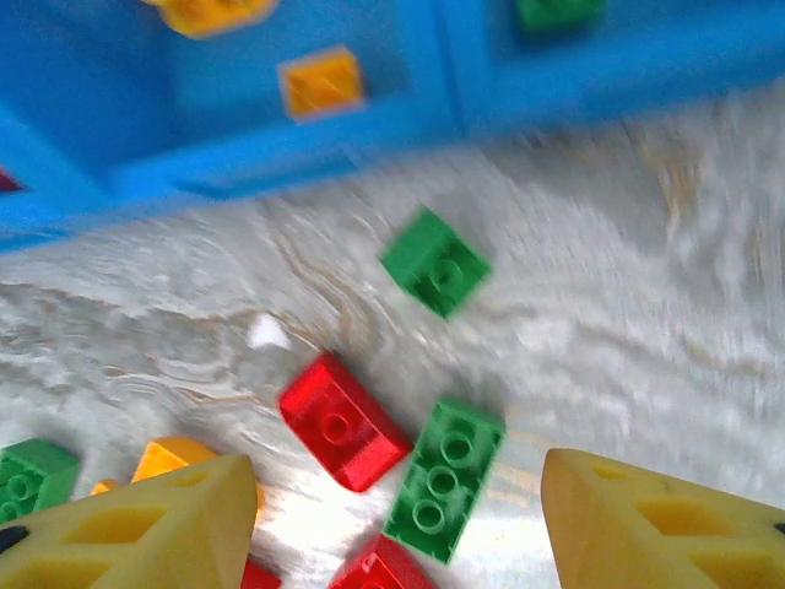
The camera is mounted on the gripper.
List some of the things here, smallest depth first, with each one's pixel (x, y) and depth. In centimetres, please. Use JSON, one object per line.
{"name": "blue plastic bin", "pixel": [640, 54], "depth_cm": 15.0}
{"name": "green toy brick", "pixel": [428, 260], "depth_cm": 19.2}
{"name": "blue plastic bin", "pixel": [107, 111], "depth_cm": 20.2}
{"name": "green toy brick", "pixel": [445, 477], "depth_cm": 20.5}
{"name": "yellow toy brick", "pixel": [330, 81], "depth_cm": 20.6}
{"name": "red toy brick", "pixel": [350, 435], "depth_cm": 21.0}
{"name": "yellow toy brick", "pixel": [161, 455], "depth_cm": 22.9}
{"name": "green toy brick", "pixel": [36, 475], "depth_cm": 25.0}

